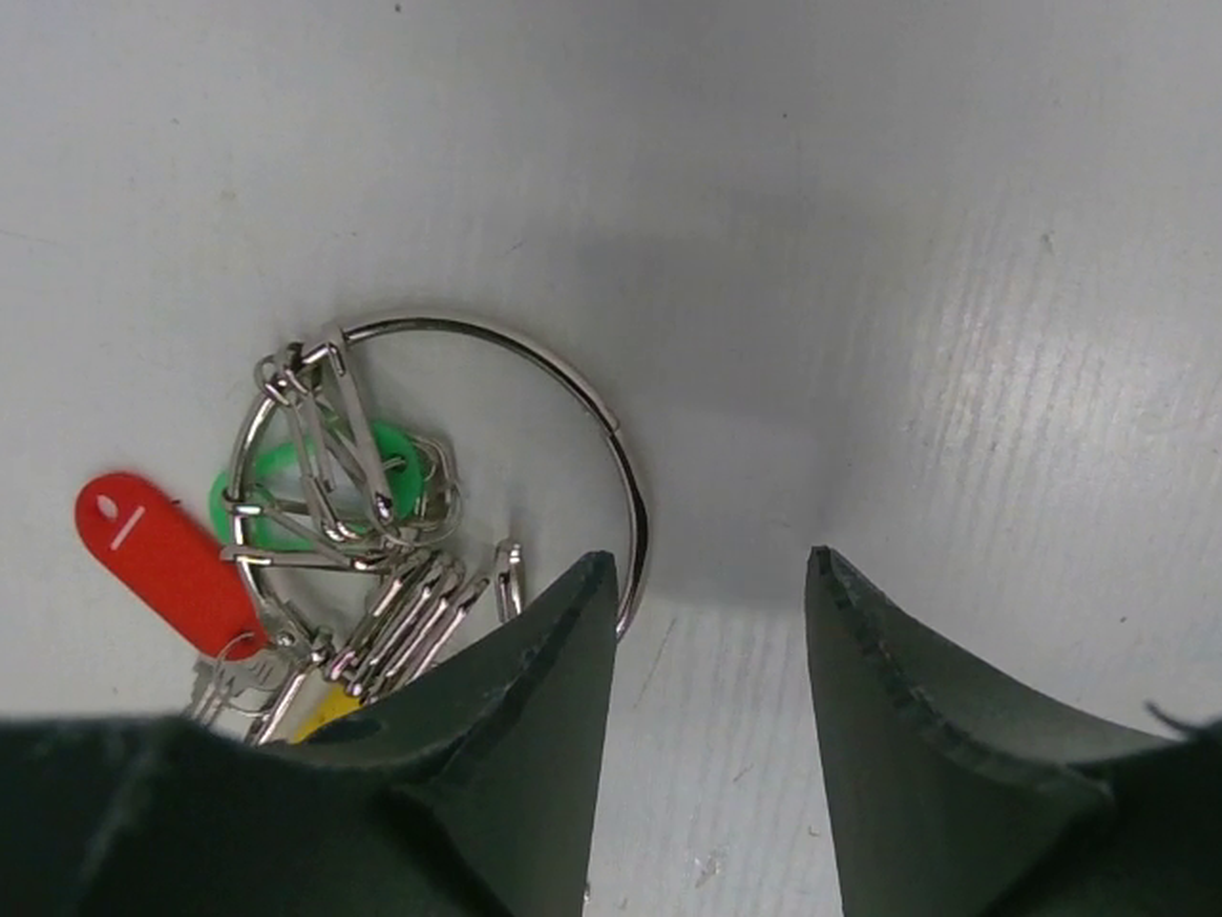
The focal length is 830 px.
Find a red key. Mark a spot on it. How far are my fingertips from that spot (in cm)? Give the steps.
Where the fingertips would meet: at (708, 564), depth ≈ 14.9 cm
Red key: at (144, 535), depth ≈ 17.1 cm
Ahead = object depth - fingertip depth = 17.1 - 14.9 = 2.2 cm
Right of the fingertips ≈ -11.8 cm
Down from the fingertips ≈ -0.3 cm
Distance = √(ahead² + right² + down²) = √(2.2² + (-11.8)² + (-0.3)²) = 12.0 cm
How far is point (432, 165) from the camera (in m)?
0.145
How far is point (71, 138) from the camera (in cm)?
15.0
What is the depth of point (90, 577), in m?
0.178
